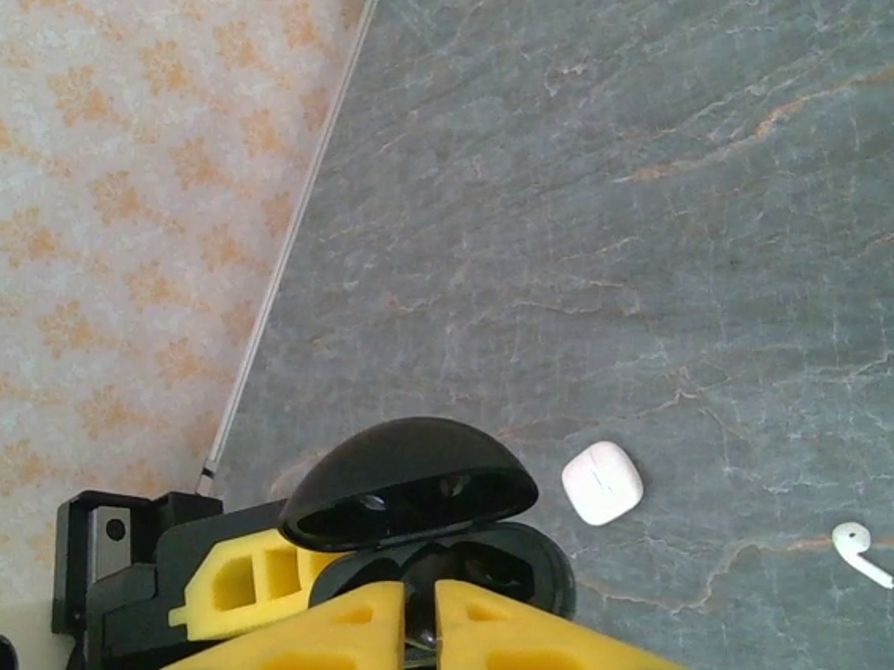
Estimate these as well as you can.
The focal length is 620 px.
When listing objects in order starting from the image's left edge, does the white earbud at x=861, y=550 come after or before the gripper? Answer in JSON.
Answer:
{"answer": "after"}
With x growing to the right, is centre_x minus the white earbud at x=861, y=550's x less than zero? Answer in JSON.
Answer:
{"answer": "yes"}
